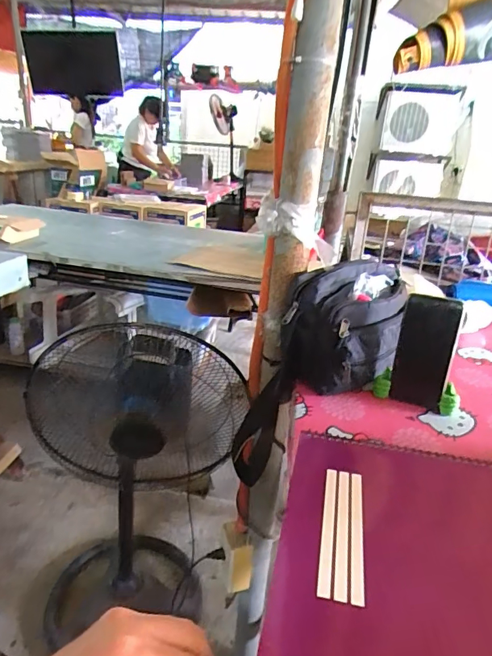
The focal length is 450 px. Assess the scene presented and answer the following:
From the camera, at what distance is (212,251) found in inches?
78.88

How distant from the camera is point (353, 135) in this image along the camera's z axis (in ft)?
3.782

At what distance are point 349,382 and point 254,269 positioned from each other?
3.989 feet

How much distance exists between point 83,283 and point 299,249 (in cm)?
145.3

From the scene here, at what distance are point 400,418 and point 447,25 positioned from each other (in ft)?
3.296

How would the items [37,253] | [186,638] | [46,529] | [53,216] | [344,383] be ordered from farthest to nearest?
[53,216], [37,253], [46,529], [344,383], [186,638]

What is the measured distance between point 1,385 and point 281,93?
187.7 cm

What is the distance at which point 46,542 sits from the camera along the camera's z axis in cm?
145.2

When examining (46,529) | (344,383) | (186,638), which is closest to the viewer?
(186,638)

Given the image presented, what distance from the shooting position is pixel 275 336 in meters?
0.738

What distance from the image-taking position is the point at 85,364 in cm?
207.7

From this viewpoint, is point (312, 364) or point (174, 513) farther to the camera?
point (174, 513)

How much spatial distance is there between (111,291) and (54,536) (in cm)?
98.3

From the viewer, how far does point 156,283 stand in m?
1.766

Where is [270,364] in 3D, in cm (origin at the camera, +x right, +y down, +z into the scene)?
(4.2, 6.2, 76.4)

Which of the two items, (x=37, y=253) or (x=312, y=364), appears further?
(x=37, y=253)

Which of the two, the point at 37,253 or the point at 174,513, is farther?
the point at 37,253

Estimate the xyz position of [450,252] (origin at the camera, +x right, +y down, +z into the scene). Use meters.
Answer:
(0.663, -0.244, 1.455)

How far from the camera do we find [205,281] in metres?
1.661

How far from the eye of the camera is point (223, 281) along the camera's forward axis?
1630mm

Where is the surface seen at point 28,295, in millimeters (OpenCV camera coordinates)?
(-995, -150, 2052)

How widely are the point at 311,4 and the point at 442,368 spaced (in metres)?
0.504

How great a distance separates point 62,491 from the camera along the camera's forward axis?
5.287 feet
